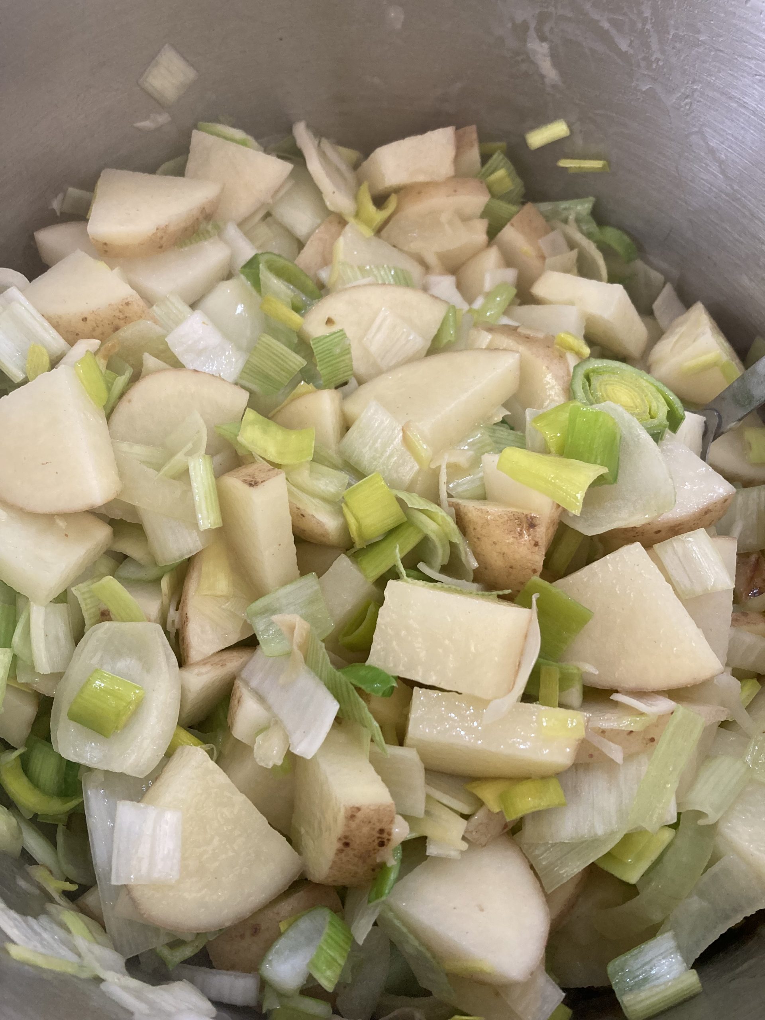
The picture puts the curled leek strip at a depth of 26.3 cm.
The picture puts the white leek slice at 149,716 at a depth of 22.1 cm.
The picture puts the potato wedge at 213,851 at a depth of 21.8 cm.
